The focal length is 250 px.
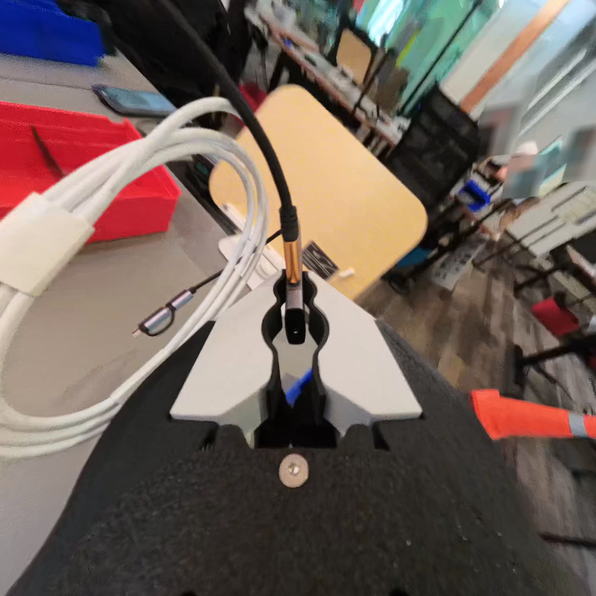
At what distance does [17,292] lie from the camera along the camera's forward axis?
0.200 ft

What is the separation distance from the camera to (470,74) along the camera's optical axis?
14.098 ft

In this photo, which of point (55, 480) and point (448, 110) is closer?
point (55, 480)

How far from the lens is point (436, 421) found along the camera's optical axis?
0.06m

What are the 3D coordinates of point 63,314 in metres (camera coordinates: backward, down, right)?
(-0.356, 0.023, -0.334)

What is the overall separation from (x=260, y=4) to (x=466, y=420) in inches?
131.16

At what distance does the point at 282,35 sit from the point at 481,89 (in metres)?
3.05

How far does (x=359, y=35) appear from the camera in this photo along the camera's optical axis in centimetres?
201.3

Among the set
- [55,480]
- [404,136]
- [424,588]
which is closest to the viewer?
[424,588]

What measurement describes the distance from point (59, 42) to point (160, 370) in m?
1.03

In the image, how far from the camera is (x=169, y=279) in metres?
0.46

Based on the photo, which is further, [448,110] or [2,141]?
[448,110]

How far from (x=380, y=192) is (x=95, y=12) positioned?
1041 millimetres

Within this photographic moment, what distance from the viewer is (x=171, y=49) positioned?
934mm

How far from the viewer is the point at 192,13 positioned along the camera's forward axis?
88.2cm

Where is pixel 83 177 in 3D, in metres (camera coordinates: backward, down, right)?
(-0.067, -0.033, -0.058)

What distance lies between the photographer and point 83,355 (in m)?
0.34

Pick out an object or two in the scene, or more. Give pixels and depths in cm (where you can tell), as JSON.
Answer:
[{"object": "bundled white cable", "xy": [135, 155]}, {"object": "slim grey metal hub", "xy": [295, 317], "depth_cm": 11.7}]
